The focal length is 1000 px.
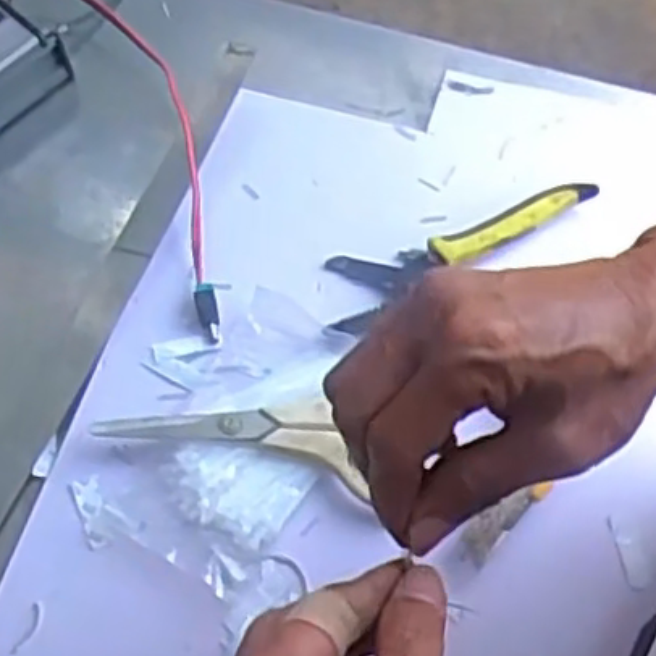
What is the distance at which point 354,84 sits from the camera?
0.653 m

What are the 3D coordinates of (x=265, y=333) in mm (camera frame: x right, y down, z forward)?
(-35, 3, 562)

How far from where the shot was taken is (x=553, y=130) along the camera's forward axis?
62.1 cm

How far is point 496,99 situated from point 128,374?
0.288m

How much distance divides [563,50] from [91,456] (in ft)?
4.590

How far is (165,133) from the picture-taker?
0.653m

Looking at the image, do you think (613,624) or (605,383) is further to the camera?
(613,624)

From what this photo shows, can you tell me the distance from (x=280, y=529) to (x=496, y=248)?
0.668 ft

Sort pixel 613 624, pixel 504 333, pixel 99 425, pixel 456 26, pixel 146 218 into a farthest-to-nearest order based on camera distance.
1. pixel 456 26
2. pixel 146 218
3. pixel 99 425
4. pixel 613 624
5. pixel 504 333

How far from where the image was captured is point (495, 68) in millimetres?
651

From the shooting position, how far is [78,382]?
571mm

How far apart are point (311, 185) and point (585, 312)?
31.9cm

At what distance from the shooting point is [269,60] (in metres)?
0.648

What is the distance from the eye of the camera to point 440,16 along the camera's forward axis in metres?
1.761

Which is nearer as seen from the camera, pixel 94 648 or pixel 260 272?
pixel 94 648

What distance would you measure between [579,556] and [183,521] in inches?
7.94

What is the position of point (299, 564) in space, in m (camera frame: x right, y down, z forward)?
(-0.014, 0.121, 0.508)

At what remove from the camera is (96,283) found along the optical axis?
593 millimetres

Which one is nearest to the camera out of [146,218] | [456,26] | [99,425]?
[99,425]

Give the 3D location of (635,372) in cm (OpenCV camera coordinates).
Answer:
(9.9, 1.4, 32.0)

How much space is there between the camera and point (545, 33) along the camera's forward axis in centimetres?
171.3

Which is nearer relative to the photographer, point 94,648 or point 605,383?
point 605,383

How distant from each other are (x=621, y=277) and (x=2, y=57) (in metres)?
0.446
